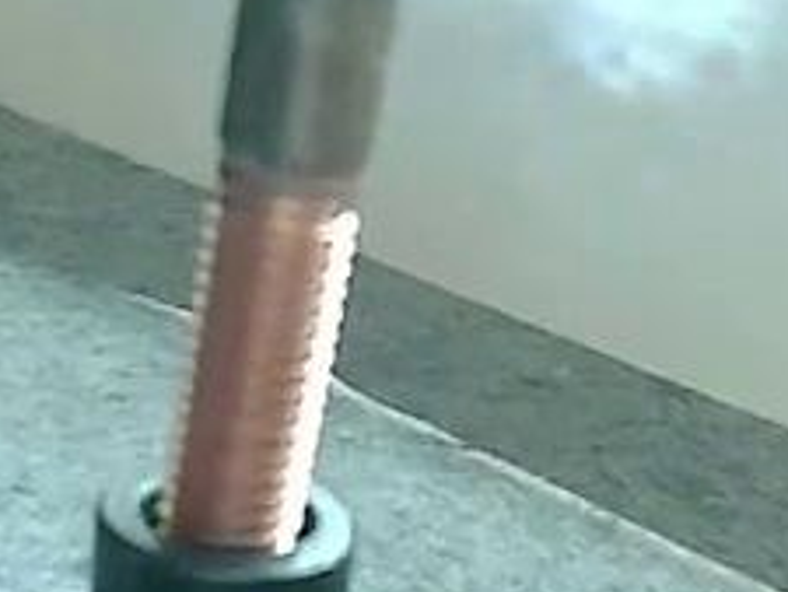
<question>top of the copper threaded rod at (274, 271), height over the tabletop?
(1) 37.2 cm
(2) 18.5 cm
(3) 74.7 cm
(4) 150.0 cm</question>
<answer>(2) 18.5 cm</answer>
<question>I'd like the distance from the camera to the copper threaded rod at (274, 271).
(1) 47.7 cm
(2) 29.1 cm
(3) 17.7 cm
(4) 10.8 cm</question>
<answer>(4) 10.8 cm</answer>
